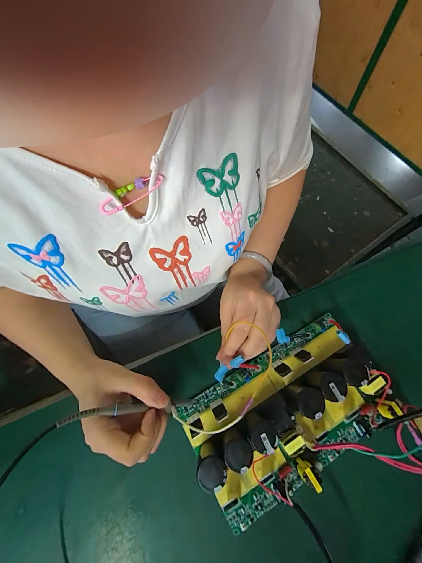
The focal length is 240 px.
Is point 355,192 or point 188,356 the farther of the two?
point 355,192

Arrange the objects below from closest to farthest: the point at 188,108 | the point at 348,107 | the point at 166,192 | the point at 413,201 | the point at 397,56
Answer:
1. the point at 188,108
2. the point at 166,192
3. the point at 397,56
4. the point at 348,107
5. the point at 413,201

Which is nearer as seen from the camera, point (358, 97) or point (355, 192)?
point (358, 97)

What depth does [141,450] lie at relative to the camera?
0.216 meters

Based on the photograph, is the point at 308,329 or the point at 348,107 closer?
the point at 308,329

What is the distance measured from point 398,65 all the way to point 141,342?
974 mm

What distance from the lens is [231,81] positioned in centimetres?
17.6

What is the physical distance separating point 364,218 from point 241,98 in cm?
87.2

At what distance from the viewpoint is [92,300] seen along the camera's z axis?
9.97 inches

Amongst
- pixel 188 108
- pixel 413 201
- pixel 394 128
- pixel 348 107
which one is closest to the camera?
pixel 188 108

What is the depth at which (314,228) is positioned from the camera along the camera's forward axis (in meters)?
0.838

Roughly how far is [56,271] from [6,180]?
0.082 meters

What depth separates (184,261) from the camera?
253 millimetres

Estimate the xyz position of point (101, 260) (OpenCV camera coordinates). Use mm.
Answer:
(-105, -21, 226)

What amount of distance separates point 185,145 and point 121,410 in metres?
0.248

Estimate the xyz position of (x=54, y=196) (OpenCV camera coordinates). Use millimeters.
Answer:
(-121, -66, 182)

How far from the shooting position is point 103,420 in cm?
22.3

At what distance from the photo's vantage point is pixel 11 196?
0.176 metres

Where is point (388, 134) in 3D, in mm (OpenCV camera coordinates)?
(575, -475, 762)

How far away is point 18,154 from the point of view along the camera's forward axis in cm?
15.9

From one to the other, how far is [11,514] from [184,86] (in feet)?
1.448

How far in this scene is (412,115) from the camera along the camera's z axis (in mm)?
683

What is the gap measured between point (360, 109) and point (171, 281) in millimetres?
935
